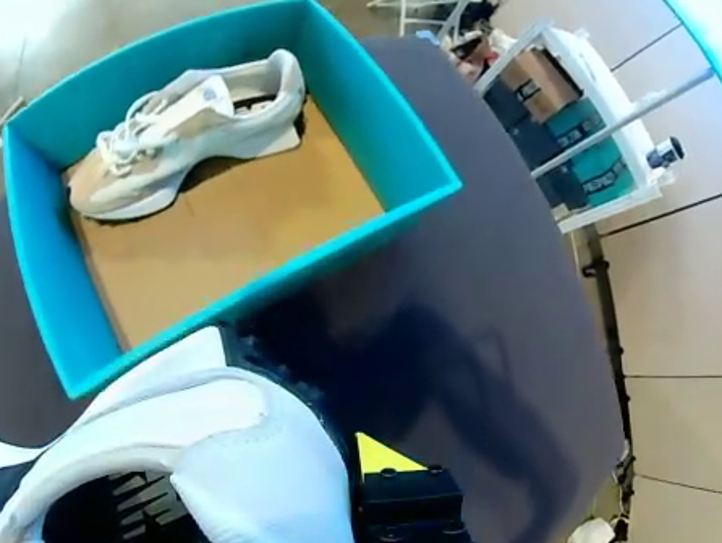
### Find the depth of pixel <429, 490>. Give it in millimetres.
I'd estimate 75 millimetres.

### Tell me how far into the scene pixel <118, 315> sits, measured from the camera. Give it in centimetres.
Estimated at 30.1 centimetres.

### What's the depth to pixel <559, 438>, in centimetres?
45.6 centimetres.

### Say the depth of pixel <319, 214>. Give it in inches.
Roughly 15.7 inches.

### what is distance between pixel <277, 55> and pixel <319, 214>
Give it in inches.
They're about 7.5 inches apart.

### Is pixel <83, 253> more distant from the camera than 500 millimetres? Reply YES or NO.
NO

